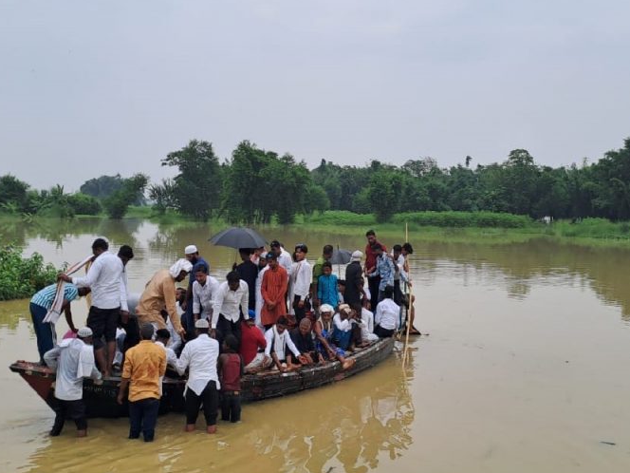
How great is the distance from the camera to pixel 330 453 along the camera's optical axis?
6708 mm

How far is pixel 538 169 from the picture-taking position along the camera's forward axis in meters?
55.8

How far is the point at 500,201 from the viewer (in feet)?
182

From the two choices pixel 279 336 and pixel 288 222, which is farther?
pixel 288 222

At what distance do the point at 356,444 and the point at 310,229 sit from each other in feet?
139

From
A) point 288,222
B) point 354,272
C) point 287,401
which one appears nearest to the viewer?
point 287,401

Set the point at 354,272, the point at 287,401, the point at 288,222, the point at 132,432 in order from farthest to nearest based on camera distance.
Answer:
1. the point at 288,222
2. the point at 354,272
3. the point at 287,401
4. the point at 132,432

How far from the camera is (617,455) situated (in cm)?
681

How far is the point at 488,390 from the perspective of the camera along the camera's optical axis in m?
9.01

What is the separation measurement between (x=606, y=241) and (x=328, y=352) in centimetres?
3653

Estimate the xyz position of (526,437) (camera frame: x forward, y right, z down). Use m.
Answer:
(7.29, 2.40, 2.28)

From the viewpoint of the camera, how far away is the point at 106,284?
7043 millimetres

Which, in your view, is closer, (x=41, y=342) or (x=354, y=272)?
(x=41, y=342)

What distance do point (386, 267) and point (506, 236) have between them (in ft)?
118

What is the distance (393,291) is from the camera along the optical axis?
11.3 m

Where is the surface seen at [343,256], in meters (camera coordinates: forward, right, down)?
(11.91, 0.54, 0.38)

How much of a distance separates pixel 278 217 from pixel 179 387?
4510cm

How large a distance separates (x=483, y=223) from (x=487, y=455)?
46.3 m

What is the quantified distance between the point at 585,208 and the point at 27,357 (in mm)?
52319

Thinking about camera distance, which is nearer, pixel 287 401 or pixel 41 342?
pixel 41 342

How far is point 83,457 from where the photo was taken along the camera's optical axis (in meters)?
6.20

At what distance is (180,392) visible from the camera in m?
7.21

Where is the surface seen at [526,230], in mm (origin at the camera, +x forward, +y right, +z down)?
(50377, 16770, -485)
